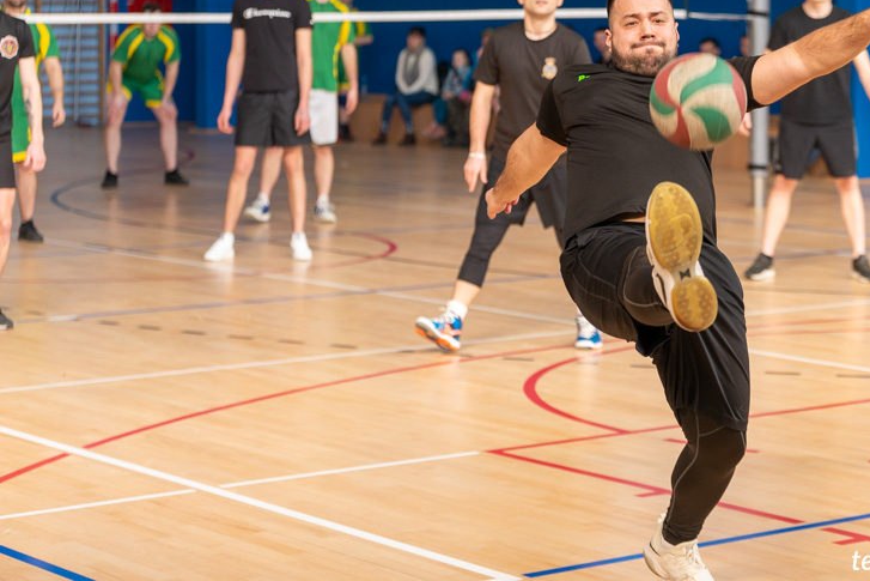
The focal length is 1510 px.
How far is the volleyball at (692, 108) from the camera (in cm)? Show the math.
Edges: (699, 52), (699, 151)
Actual size ≈ 23.6 cm
Size in the image = 151 - 52 = 99 px
Distance = focal length · actual size / size in the image = 1510 · 23.6 / 99 = 360.0 cm
